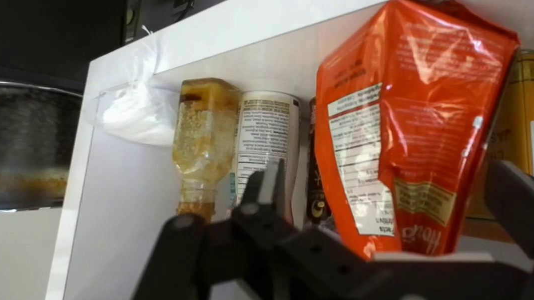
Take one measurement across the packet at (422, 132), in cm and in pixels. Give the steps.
True size: about 9.1 cm
Endpoints: (317, 99), (484, 152)
Apparent size = sqrt((484 - 317)^2 + (152 - 99)^2) = 175 px
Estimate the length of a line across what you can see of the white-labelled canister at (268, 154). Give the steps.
True size: about 5.6 cm
Endpoints: (235, 151), (298, 158)
Apparent size = sqrt((298 - 235)^2 + (158 - 151)^2) = 63 px
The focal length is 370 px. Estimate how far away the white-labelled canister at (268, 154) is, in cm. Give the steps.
Depth = focal length * true size / apparent size = 370 * 5.6 / 63 = 32.9 cm
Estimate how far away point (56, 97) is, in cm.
40.2
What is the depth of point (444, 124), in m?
0.161
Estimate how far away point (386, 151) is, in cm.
16.6
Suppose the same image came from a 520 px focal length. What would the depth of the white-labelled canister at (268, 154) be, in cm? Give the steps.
Depth = focal length * true size / apparent size = 520 * 5.6 / 63 = 46.2 cm
